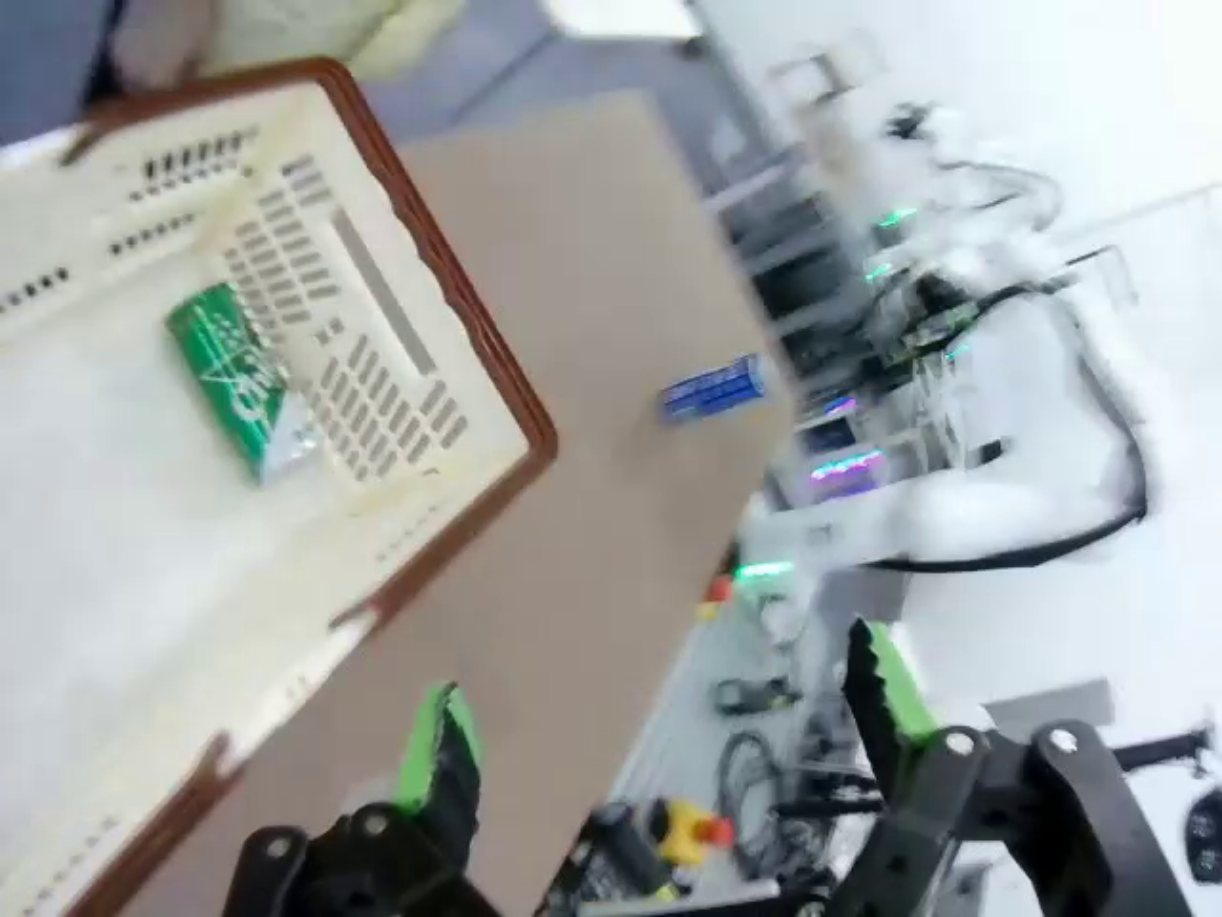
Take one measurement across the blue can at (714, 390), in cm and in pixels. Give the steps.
True size: about 12.4 cm
Edges: (664, 410), (760, 373)
Apparent size = sqrt((760 - 664)^2 + (410 - 373)^2) = 103 px
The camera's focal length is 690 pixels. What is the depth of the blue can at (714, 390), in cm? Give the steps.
Distance = focal length * true size / apparent size = 690 * 12.4 / 103 = 83.1 cm
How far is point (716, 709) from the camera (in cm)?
100.5
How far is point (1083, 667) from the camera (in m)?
2.576
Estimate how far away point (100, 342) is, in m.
0.349
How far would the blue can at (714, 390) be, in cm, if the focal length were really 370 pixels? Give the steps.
Distance = focal length * true size / apparent size = 370 * 12.4 / 103 = 44.5 cm
